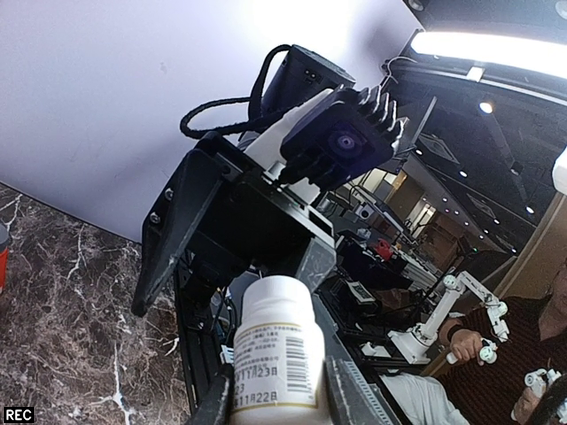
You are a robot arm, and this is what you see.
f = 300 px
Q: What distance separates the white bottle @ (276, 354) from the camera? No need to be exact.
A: 3 in
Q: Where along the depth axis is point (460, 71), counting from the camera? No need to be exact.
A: 20 in
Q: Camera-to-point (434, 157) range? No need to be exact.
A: 193 in
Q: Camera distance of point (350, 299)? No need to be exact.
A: 120 in
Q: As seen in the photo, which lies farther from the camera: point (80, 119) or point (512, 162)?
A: point (512, 162)
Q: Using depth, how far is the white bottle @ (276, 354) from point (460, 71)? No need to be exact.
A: 27 in
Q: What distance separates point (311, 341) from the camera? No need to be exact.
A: 4 in
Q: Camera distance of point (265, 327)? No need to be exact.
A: 4 in
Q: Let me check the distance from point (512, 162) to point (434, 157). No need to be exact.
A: 64 in
